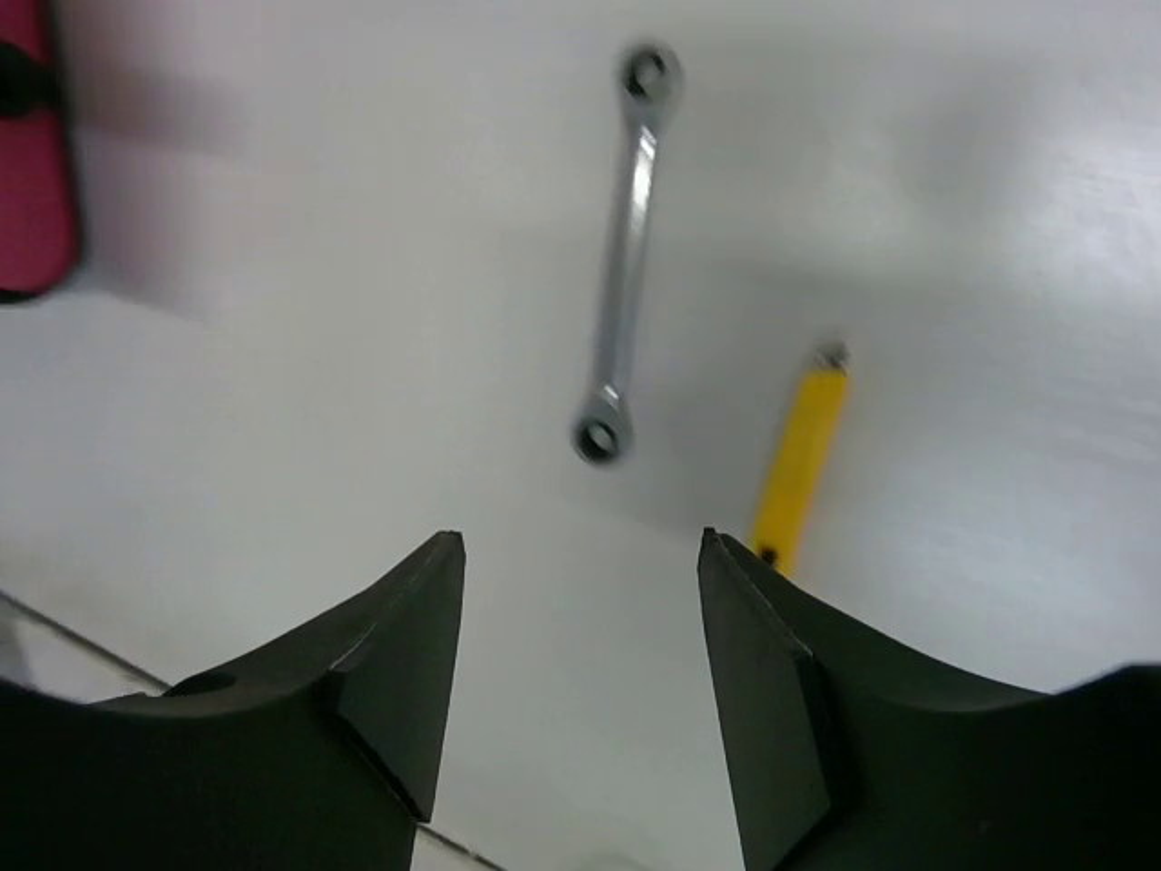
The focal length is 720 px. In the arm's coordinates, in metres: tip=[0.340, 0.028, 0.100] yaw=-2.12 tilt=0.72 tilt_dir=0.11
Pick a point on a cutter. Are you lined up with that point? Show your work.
Cutter: pixel (802, 454)
Going straight down, the gripper lands at: (736, 420)
Error right in the picture ≈ 0.024 m
Error up in the picture ≈ -0.007 m
Picture right, in the arm's axes = (cos(yaw), sin(yaw)) = (cos(-2.12), sin(-2.12)) = (-0.522, -0.853)
Picture up, in the arm's axes = (-sin(yaw), cos(yaw)) = (0.853, -0.522)
Move = error right × picture right + error up × picture up = 0.024 × (-0.522, -0.853) + (-0.007) × (0.853, -0.522) = (-0.018, -0.017) m
New position = tip + move = (0.340, 0.028) + (-0.018, -0.017) = (0.322, 0.011) m
Length of the move = √((-0.018)² + (-0.017)²) = 0.025 m
Lined up (within 0.02 m)? 0.025 ≥ 0.02, so no
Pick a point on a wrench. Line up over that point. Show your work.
Wrench: pixel (623, 282)
Going straight down, the gripper lands at: (736, 420)
Error right in the picture ≈ -0.042 m
Error up in the picture ≈ 0.045 m
Picture right, in the arm's axes = (cos(yaw), sin(yaw)) = (cos(-2.12), sin(-2.12)) = (-0.522, -0.853)
Picture up, in the arm's axes = (-sin(yaw), cos(yaw)) = (0.853, -0.522)
Move = error right × picture right + error up × picture up = -0.042 × (-0.522, -0.853) + 0.045 × (0.853, -0.522) = (0.060, 0.012) m
New position = tip + move = (0.340, 0.028) + (0.060, 0.012) = (0.400, 0.040) m
Length of the move = √(0.060² + 0.012²) = 0.061 m
Lined up before the move (within 0.02 m)? 0.061 ≥ 0.02, so no
